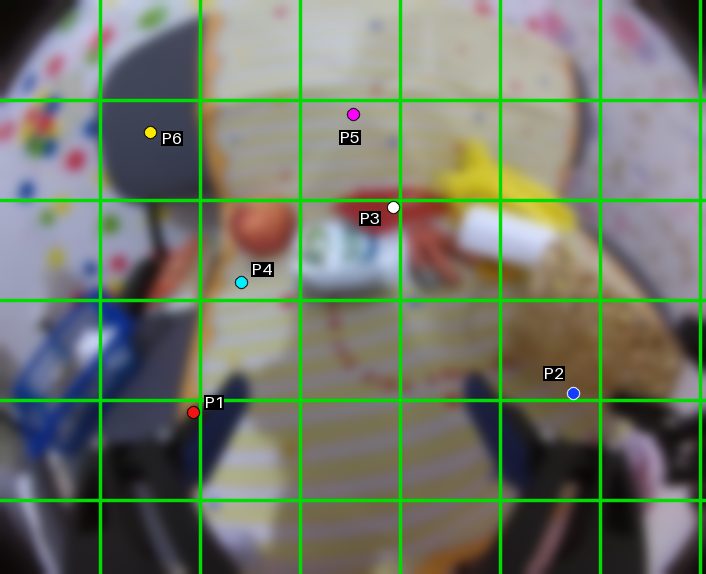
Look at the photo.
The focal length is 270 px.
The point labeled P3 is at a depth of 10.5 inches.
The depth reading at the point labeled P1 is 3.0 inches.
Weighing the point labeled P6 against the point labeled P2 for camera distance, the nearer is the point labeled P2.
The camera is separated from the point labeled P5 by 10.3 inches.
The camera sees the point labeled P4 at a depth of 11.1 inches.
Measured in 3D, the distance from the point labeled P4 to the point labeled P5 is 9.1 inches.
